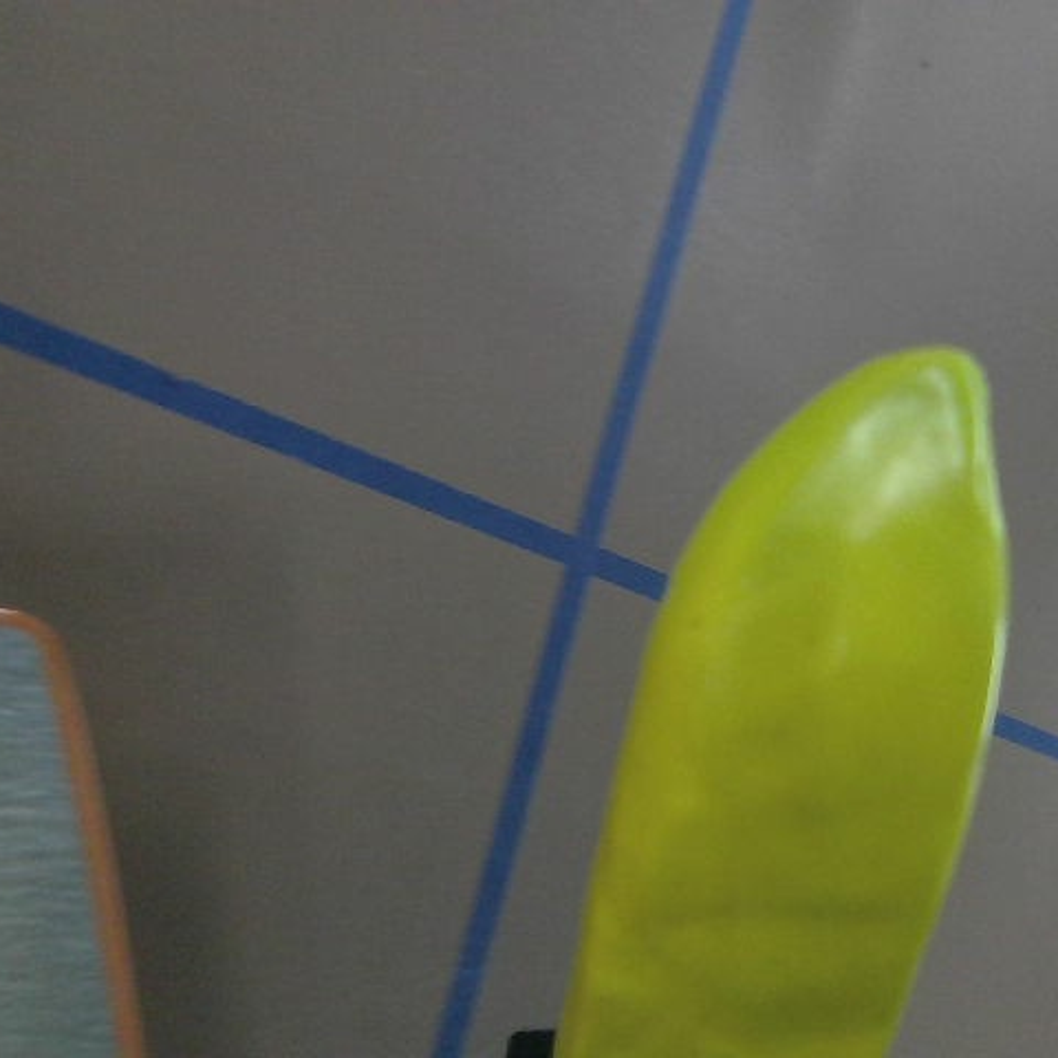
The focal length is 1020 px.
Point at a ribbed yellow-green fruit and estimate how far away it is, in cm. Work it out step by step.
Pixel: (799, 776)
Endpoints: (641, 677), (981, 756)
Size in pixels = √((981 − 641)² + (756 − 677)²) = 349 px
Actual size ≈ 4.0 cm
Distance = focal length × actual size / size in pixels = 1020 × 4.0 / 349 = 11.7 cm
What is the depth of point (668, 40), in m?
0.362
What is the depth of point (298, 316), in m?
0.299
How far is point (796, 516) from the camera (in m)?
0.117
